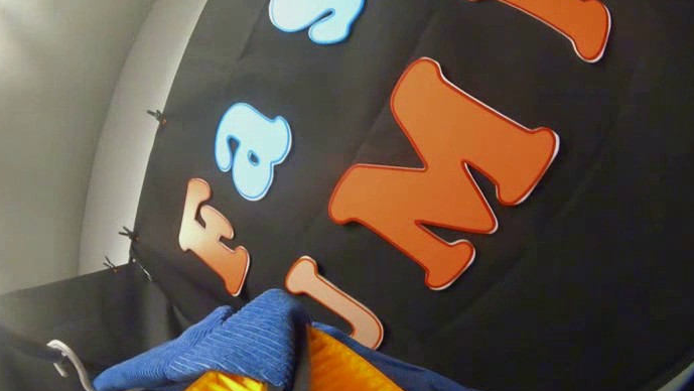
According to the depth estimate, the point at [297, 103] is 67.1 cm from the camera.
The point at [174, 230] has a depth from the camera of 91.0 cm.
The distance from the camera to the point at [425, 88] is 53.4 cm.
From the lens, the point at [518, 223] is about 51.0 cm away.
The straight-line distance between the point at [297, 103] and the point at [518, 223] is 52.1 cm.
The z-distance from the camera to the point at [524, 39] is 43.0 cm.
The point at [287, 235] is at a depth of 71.9 cm.
